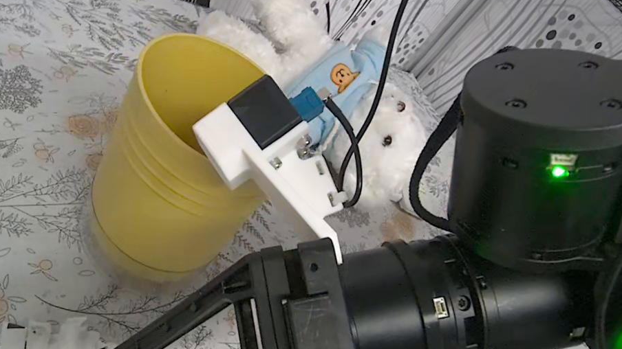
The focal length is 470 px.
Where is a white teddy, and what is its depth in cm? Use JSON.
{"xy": [298, 41], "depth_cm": 56.9}
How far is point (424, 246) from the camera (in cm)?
20.1
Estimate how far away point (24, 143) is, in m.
0.38
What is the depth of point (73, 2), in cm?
51.8
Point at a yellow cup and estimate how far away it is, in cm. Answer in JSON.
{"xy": [169, 213], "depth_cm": 28.3}
